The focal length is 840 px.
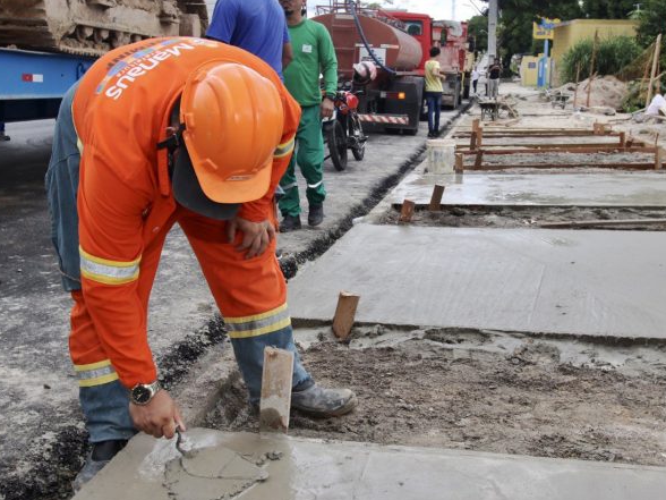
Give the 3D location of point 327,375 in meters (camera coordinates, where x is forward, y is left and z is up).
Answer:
(3.62, 0.02, -0.54)

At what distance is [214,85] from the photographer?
2.20 m

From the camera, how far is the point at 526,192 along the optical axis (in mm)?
7991

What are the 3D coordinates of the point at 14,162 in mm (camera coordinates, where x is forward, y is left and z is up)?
(9966, 3731, 1023)

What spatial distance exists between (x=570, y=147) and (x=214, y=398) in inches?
367

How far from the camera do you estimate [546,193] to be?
7884 millimetres

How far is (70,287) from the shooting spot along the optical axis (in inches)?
105

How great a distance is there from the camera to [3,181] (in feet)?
28.0

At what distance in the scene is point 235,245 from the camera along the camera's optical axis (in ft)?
9.04

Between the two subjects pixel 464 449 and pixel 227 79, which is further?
pixel 464 449

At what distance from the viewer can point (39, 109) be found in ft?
26.5

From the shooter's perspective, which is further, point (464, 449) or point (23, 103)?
point (23, 103)

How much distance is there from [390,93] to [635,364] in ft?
38.1

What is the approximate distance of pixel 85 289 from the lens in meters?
2.34

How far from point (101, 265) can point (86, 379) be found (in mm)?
525

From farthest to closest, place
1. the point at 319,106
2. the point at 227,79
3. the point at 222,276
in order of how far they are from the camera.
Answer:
the point at 319,106 > the point at 222,276 > the point at 227,79

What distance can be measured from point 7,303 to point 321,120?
295cm

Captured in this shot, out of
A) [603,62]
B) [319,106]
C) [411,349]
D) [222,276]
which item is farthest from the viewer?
[603,62]

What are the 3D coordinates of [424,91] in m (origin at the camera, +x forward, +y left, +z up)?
(16.45, -1.79, 3.12)

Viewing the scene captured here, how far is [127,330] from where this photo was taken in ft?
7.80

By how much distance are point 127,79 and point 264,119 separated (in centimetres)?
41

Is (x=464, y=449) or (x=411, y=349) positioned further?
(x=411, y=349)

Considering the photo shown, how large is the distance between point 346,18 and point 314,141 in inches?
342
